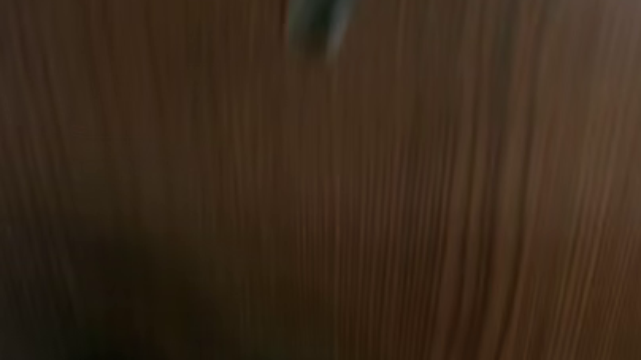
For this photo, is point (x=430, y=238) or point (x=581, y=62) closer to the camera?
It looks like point (x=581, y=62) is nearer.
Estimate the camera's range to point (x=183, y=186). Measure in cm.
About 20.2 centimetres from the camera.
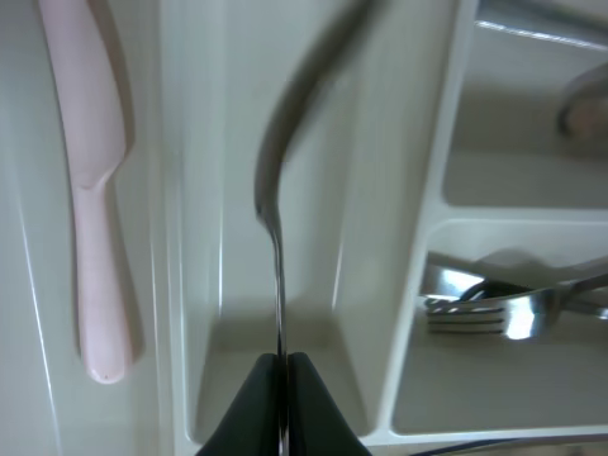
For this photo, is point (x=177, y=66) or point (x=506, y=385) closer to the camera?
It looks like point (x=177, y=66) is nearer.
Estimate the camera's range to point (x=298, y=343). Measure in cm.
About 20.0 centimetres from the camera.
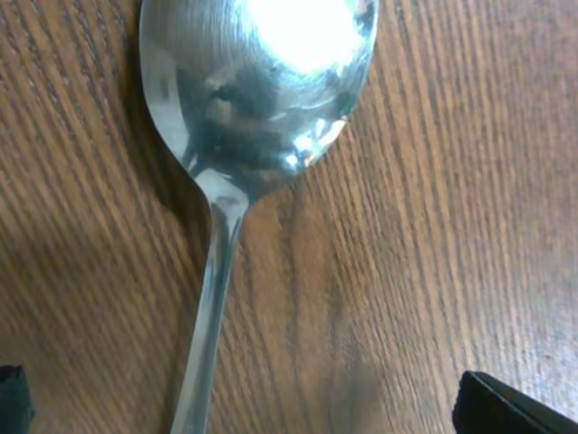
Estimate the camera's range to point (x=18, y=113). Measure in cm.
About 8.8 centimetres from the camera.
